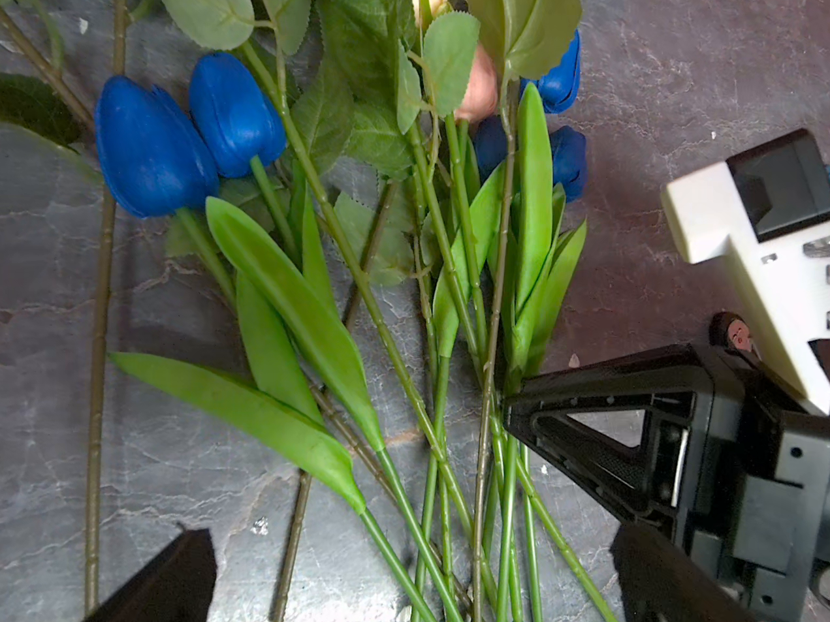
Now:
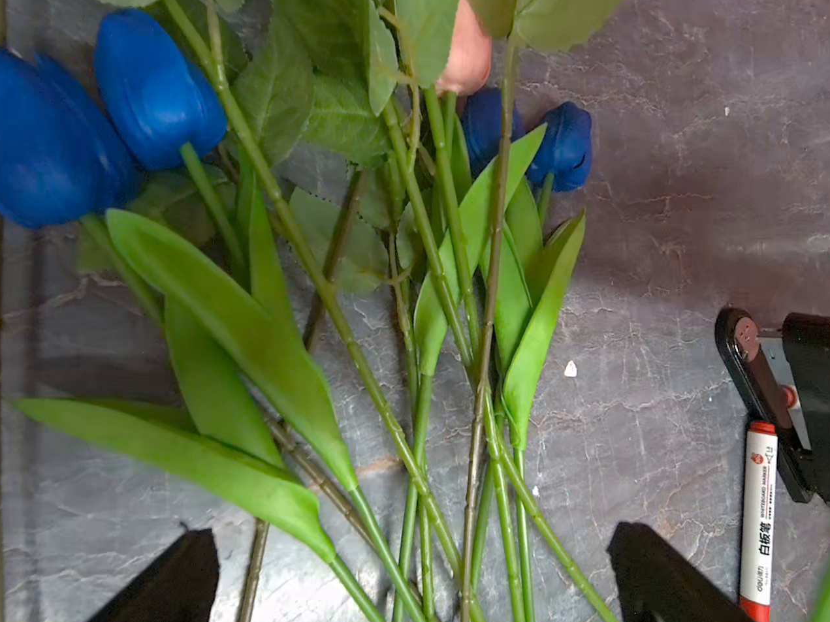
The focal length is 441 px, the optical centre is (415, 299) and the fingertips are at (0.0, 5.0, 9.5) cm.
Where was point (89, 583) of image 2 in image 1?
[165, 519]
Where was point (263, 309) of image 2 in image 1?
[313, 290]
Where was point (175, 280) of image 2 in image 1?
[251, 255]
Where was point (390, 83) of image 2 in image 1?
[414, 110]
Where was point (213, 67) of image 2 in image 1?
[278, 97]
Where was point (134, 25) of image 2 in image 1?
[223, 64]
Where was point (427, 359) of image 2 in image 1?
[444, 343]
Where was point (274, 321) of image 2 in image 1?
[321, 301]
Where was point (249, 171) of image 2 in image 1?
[302, 179]
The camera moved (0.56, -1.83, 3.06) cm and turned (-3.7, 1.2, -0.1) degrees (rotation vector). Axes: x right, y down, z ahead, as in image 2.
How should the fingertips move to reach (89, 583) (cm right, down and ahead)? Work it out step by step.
Match in image 1: (165, 519)
Lens distortion: small
Without the rotation = (165, 519) rotated by (3.7, -1.2, 0.1) degrees = (160, 486)
Disparity in y = 486 - 583 = -97 px
Pixels from centre = 486 - 299 = 187 px
Depth = (focal length * move down - pixels from centre * move ahead) / disparity = (441 * (-1.83) - 187 * 3.06) / (-97) = (-807.03 - 572.22) / (-97) = -1379.25 / (-97) = 14.2 cm
Right of the camera ≈ -10.5 cm
Down from the camera ≈ 8.6 cm
Offset = (right, down, depth) - fingertips = (-10.5, 8.6, 14.2) - (0.0, 5.0, 9.5) = (-10.5, 3.6, 4.7) cm
Is that point where the fingertips would close? no
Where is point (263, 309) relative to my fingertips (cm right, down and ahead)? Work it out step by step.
Match in image 1: (313, 290)
Lens distortion: small
Without the rotation = (313, 290) rotated by (3.7, -1.2, 0.1) degrees = (303, 261)
Disparity in y = 261 - 309 = -48 px
Pixels from centre = 261 - 299 = -38 px
Depth = (focal length * move down - pixels from centre * move ahead) / disparity = (441 * (-1.83) - (-38) * 3.06) / (-48) = (-807.03 - (-116.28)) / (-48) = -690.75 / (-48) = 14.4 cm
Right of the camera = (x - centre x) * depth / focal length = (263 - 415) * 14.4 / 441 = -5.0 cm
Down from the camera = (y - centre y) * depth / focal length = (309 - 299) * 14.4 / 441 = 0.3 cm
Offset = (right, down, depth) - fingertips = (-5.0, 0.3, 14.4) - (0.0, 5.0, 9.5) = (-5.0, -4.7, 4.9) cm
Is that point where the fingertips would close? no
